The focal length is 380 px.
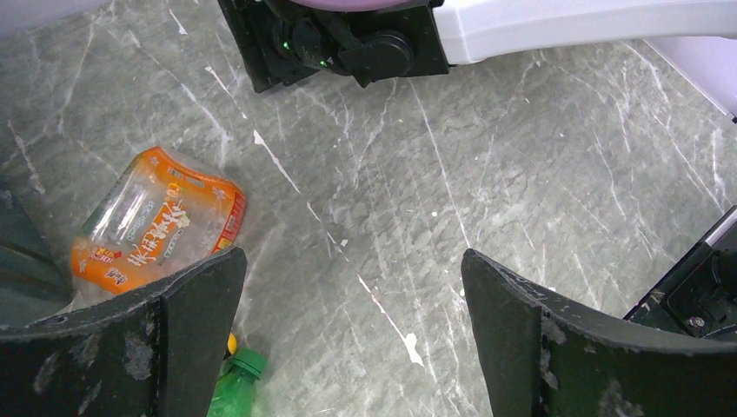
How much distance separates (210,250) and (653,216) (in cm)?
53.3

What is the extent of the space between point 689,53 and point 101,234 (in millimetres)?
861

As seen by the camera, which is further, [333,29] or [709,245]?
[709,245]

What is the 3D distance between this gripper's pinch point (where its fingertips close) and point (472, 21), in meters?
0.18

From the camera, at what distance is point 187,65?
474 mm

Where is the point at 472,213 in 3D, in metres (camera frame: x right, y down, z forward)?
(0.126, 0.003, 0.450)

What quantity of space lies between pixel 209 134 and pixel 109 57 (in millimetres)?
170

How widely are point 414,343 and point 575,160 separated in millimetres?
325

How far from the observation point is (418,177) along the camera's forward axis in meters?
0.46

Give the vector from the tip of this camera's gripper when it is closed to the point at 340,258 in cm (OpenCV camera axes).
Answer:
(-2.4, 3.5, 26.2)

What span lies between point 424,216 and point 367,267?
0.300 feet

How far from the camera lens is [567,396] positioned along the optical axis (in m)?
0.07

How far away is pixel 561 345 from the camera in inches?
2.85

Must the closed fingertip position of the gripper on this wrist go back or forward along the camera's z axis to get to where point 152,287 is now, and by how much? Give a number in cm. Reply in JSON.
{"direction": "back", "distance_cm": 4.9}

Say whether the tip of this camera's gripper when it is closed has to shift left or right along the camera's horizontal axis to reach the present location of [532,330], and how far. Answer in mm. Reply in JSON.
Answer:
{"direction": "right", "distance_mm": 43}

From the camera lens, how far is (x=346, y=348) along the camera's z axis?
0.38 metres

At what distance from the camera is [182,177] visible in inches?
14.05

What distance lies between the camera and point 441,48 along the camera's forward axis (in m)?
0.26

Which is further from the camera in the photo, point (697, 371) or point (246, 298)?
point (246, 298)

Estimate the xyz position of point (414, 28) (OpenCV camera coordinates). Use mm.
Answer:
(32, -123, 252)

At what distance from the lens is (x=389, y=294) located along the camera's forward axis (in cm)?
40.4

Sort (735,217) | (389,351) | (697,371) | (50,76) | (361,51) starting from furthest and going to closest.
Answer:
1. (735,217)
2. (50,76)
3. (389,351)
4. (361,51)
5. (697,371)

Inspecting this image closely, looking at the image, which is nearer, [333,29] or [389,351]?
[333,29]

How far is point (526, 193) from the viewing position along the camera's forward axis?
46.9 cm

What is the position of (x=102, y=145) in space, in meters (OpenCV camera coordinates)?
(-0.302, -0.074, 0.423)

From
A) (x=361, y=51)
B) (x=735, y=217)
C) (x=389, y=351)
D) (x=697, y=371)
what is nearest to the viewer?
(x=697, y=371)
